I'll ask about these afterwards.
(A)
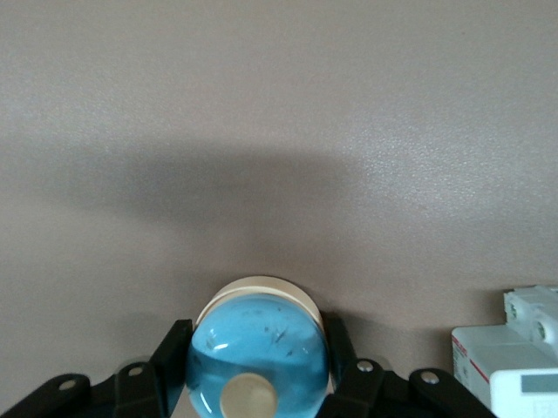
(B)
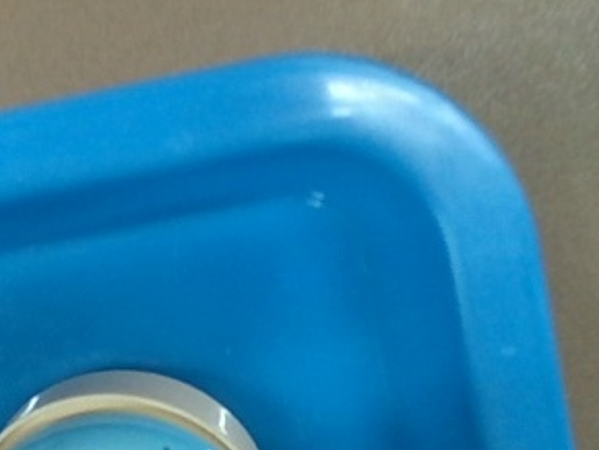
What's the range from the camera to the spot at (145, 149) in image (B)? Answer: Around 4.9 inches
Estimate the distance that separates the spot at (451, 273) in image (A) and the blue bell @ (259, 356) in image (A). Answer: Around 3.6 inches
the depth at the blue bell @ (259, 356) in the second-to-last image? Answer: Around 4.7 inches
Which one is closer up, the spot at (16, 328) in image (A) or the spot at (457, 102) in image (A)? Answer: The spot at (457, 102) in image (A)
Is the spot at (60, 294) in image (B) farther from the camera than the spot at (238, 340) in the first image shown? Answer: Yes
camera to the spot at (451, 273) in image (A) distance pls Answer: Around 5.8 inches
